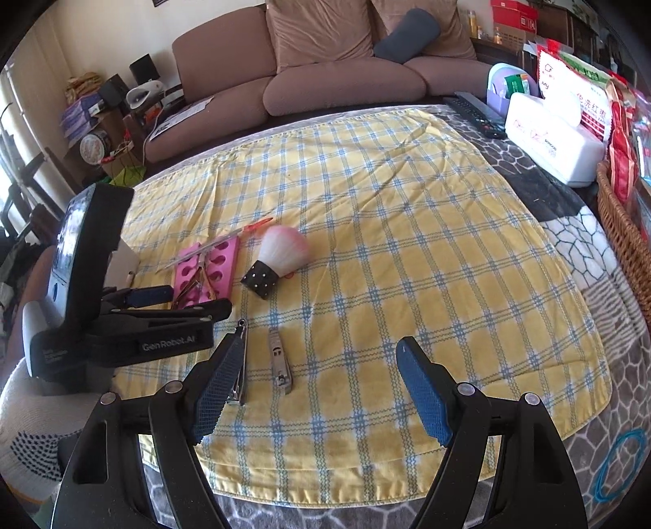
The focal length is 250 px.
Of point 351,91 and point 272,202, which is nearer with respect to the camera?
point 272,202

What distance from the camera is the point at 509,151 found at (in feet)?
0.930

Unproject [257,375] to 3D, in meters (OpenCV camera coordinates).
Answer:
(-0.048, 0.082, 0.178)

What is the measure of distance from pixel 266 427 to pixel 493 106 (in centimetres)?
65.9

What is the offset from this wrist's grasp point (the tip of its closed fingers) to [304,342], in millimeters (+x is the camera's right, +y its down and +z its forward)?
(-13, 19, 58)

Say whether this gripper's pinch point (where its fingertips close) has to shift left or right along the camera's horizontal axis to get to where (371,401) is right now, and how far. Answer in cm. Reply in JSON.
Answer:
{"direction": "right", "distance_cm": 3.4}

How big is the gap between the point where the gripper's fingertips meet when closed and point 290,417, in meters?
0.076

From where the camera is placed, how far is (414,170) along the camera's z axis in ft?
0.920

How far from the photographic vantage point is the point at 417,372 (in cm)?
8.5

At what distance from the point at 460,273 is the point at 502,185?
160 mm

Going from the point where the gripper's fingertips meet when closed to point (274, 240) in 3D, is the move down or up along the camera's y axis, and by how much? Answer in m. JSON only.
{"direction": "up", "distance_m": 0.062}

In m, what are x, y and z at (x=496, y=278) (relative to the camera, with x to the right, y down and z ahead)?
(0.155, 0.007, 0.181)

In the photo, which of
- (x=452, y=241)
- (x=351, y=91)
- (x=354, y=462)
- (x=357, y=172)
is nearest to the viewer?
(x=354, y=462)

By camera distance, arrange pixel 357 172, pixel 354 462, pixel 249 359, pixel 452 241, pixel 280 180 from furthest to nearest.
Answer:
pixel 280 180 > pixel 357 172 > pixel 452 241 > pixel 249 359 > pixel 354 462

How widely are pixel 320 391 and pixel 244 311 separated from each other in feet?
0.325

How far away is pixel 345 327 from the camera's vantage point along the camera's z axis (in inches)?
7.43

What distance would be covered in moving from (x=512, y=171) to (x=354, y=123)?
0.276 m

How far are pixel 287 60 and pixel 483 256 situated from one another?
1.338 metres

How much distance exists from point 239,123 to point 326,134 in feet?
2.093

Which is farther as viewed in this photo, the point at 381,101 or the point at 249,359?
the point at 381,101

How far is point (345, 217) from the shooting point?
0.255 m

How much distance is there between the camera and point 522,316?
0.155 metres

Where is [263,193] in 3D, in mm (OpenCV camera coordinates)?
(-74, -103, 317)

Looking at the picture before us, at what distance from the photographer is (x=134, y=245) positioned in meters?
0.317

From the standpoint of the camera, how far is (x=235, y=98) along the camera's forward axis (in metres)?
0.808

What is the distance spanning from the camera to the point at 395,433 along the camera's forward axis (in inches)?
5.30

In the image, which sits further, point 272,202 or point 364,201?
point 272,202
